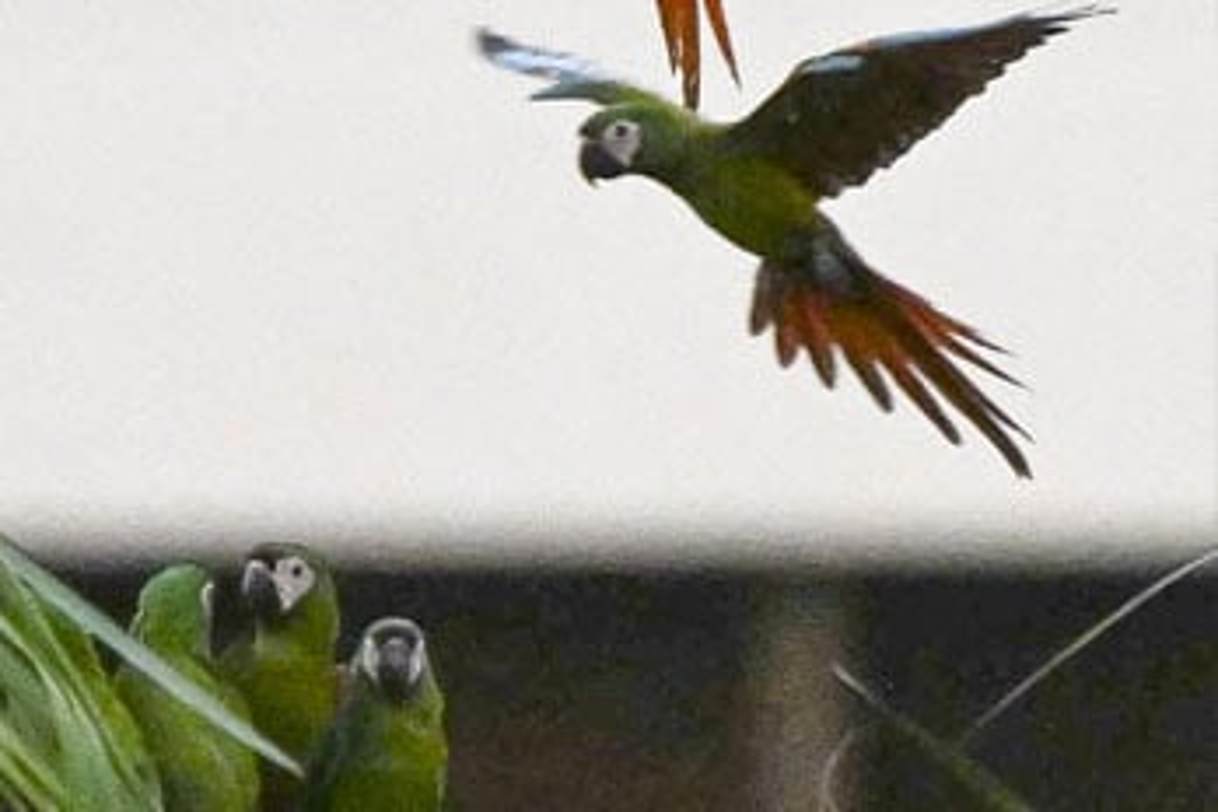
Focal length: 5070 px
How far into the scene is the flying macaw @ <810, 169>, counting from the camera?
3.45 metres
